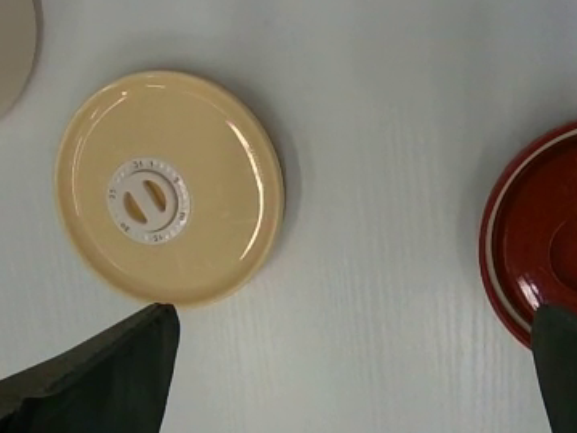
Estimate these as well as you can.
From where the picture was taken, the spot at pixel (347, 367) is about 31.6 cm away.
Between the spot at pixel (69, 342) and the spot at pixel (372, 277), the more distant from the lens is the spot at pixel (69, 342).
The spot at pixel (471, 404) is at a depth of 30.3 cm.
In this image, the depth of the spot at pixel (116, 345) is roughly 11.8 cm.
